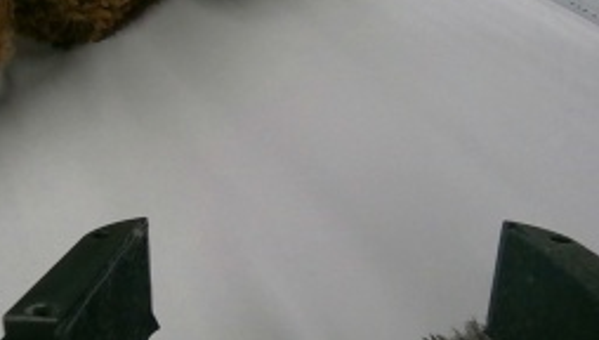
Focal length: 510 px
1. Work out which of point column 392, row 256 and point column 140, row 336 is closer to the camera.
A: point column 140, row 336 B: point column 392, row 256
A
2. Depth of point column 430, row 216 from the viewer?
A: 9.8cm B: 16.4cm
B
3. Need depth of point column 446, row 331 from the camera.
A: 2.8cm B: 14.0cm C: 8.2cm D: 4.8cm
B
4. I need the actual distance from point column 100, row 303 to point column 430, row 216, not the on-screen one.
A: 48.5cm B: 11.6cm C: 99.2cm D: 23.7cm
B
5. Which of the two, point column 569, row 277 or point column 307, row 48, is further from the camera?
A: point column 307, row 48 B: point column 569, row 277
A
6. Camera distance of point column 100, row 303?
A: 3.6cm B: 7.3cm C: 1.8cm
B
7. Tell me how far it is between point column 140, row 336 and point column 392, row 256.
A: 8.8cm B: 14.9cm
A
